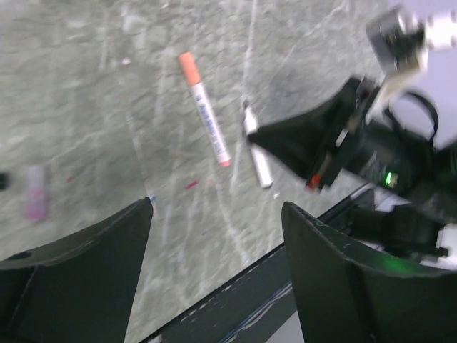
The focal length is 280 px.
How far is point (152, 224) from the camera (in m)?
0.27
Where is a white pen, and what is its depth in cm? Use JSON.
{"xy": [260, 162], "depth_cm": 35.5}
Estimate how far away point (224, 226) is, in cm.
32.6
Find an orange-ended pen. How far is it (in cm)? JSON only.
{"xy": [186, 60], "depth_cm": 26.8}
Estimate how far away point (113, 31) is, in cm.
22.9
